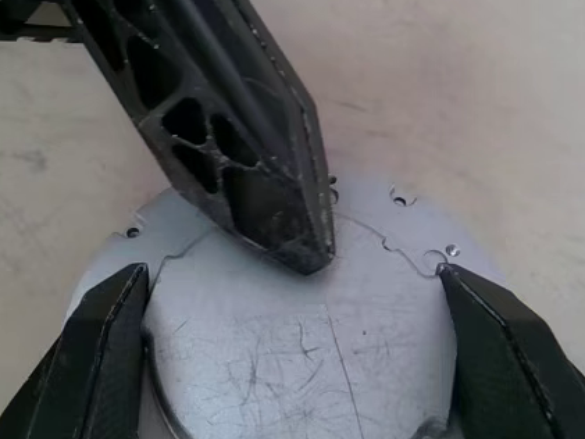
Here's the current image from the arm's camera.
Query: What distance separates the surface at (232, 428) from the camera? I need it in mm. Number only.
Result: 90
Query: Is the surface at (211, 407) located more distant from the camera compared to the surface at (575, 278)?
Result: no
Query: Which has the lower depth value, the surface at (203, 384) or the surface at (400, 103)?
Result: surface at (203, 384)
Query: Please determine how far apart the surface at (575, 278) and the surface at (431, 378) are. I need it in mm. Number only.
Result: 60
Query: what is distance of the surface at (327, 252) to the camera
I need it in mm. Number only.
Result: 102
